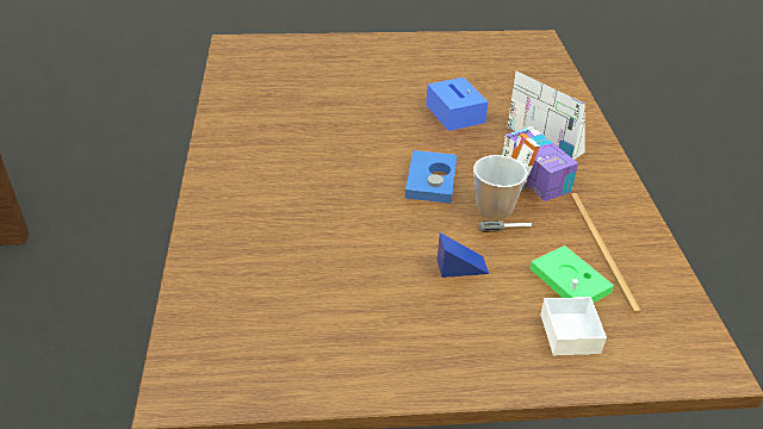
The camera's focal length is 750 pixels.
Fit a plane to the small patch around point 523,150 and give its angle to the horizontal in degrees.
76°
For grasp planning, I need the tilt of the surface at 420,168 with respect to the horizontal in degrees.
0°
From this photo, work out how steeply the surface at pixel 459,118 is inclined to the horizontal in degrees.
90°
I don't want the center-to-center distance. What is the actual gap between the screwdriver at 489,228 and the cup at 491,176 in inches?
0.6 inches
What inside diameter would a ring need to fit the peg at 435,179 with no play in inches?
1.1 inches
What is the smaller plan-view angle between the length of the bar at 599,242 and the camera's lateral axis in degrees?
82°
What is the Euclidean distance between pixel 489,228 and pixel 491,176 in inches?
4.2 inches
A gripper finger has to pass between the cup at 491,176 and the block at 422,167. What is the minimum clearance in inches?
1.6 inches
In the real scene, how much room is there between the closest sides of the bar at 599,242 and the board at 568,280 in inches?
0.6 inches
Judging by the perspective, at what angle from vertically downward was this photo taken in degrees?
50°
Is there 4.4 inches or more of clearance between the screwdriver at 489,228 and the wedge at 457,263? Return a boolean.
false
